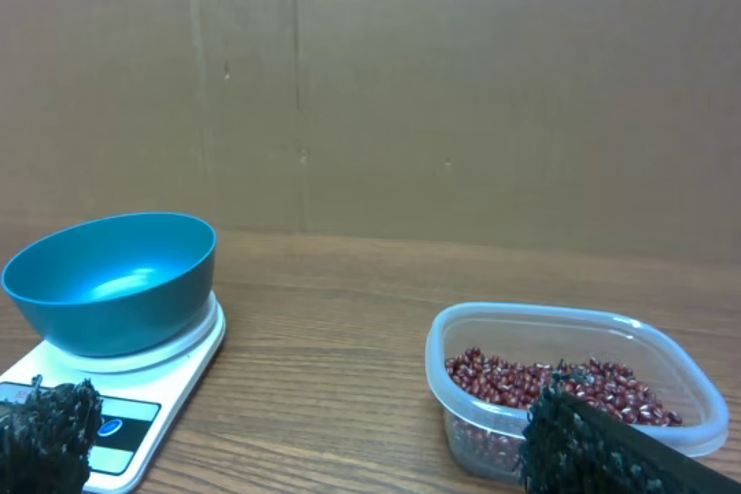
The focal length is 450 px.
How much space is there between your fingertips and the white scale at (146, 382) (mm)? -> 288 millimeters
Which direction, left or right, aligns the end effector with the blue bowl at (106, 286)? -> left
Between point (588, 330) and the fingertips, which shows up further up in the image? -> point (588, 330)
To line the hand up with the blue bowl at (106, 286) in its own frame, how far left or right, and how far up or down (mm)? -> left: 209 millimeters, down: 146 millimeters
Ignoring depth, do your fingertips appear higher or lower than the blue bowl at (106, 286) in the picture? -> lower
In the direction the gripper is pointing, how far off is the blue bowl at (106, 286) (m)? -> 0.305 meters
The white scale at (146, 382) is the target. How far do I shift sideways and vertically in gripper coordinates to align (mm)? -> left: 133 millimeters, down: 166 millimeters
